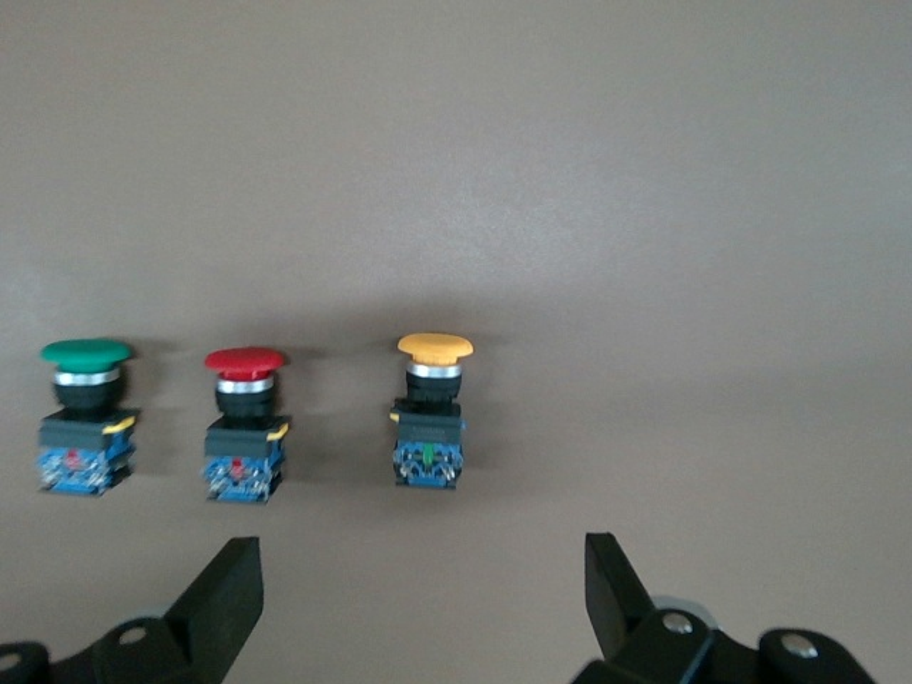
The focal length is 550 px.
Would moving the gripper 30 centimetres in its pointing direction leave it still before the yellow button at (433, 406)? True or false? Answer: false
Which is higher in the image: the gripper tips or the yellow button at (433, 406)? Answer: the yellow button at (433, 406)
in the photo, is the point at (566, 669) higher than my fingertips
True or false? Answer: false
